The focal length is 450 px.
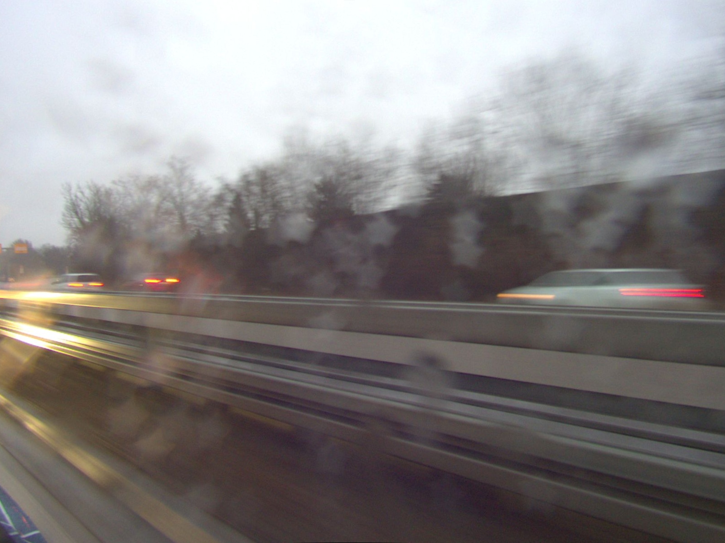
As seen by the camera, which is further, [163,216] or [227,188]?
[163,216]

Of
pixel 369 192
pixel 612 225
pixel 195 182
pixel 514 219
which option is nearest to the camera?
pixel 612 225

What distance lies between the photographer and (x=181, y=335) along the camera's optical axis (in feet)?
35.3

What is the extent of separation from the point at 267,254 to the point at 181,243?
1324 centimetres

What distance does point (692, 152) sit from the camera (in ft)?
61.5

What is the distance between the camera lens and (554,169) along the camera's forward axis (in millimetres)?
21443

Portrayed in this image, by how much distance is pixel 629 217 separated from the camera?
20789 mm

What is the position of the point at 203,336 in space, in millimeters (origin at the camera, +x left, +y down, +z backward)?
(3675, 1457, -10347)

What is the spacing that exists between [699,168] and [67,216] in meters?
74.2

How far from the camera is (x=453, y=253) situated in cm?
2091

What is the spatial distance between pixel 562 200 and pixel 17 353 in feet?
61.1

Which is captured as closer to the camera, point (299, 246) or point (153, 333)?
point (153, 333)

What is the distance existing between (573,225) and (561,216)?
46.2 inches

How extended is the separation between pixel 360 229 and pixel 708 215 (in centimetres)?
1618

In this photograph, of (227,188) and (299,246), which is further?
(227,188)

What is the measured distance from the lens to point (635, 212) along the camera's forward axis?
20265 millimetres

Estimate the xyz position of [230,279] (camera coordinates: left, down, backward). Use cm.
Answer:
(1039, 66, -3533)

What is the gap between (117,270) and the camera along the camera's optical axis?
48212 millimetres

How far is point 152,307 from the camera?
4.77 meters

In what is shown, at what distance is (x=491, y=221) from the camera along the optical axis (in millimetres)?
25162

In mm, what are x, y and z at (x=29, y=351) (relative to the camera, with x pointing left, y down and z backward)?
(6099, 1428, -8138)

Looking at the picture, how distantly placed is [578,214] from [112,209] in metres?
57.4

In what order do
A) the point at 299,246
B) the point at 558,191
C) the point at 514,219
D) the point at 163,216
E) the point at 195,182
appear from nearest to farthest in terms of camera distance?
the point at 558,191 < the point at 514,219 < the point at 299,246 < the point at 163,216 < the point at 195,182
